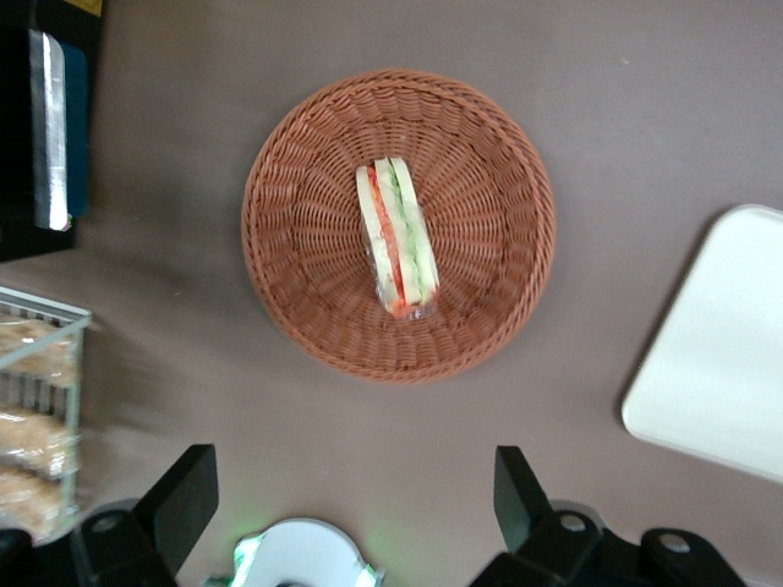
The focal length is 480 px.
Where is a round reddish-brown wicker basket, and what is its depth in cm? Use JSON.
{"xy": [295, 295], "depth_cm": 49.7}
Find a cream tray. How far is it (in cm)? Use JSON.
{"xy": [722, 356], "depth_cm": 50.0}
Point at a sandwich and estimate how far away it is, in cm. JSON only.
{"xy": [397, 237], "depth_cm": 40.5}
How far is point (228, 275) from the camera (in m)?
0.529
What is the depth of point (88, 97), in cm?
48.4
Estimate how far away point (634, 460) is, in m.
0.550
